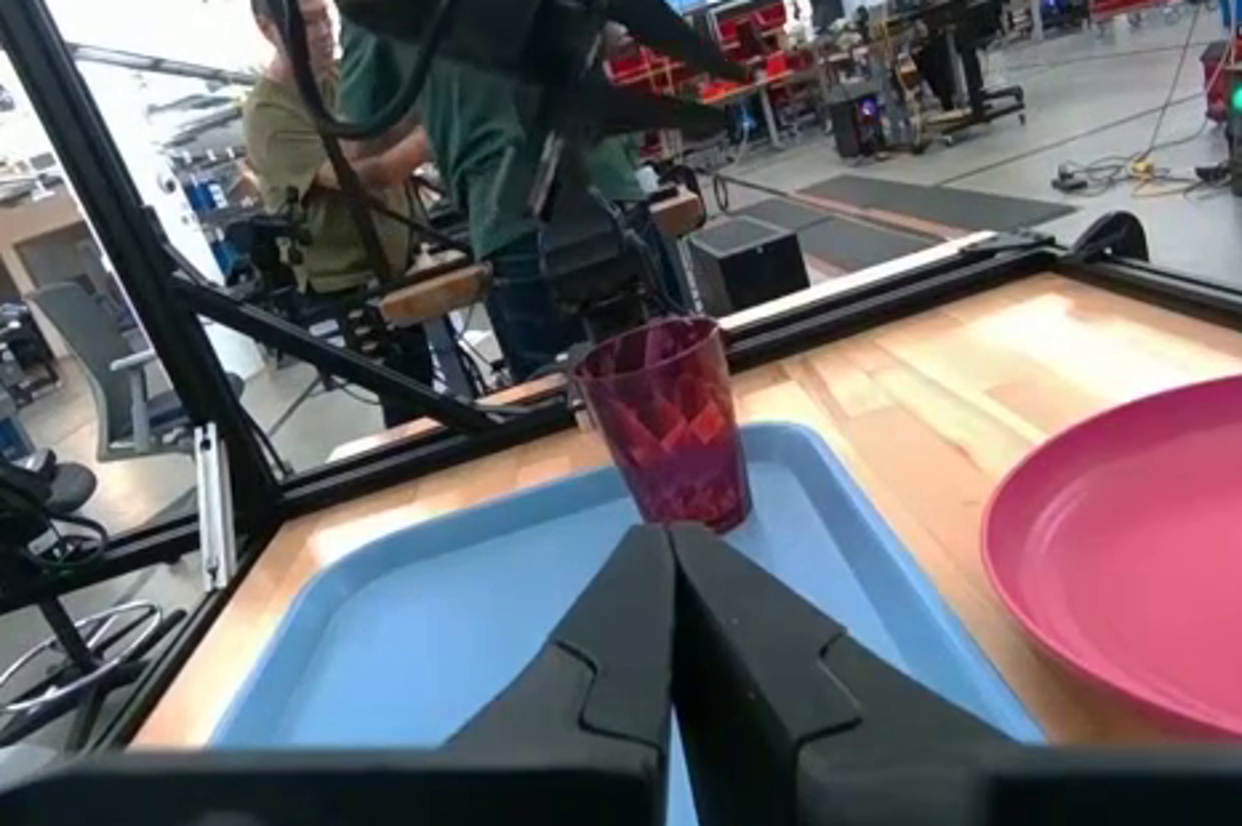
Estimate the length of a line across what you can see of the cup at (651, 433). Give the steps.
Physical size ~ 7.0 cm
Opposite edges: (606, 443), (734, 417)
Apparent size = sqrt((734 - 606)**2 + (443 - 417)**2) = 131 px
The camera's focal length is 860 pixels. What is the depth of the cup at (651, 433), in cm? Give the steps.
Depth = focal length * physical size / apparent size = 860 * 7.0 / 131 = 46.0 cm
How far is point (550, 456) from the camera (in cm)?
71.4
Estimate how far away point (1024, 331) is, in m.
0.63
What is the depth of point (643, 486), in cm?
47.7
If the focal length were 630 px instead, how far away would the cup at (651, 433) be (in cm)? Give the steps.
Depth = focal length * physical size / apparent size = 630 * 7.0 / 131 = 33.7 cm
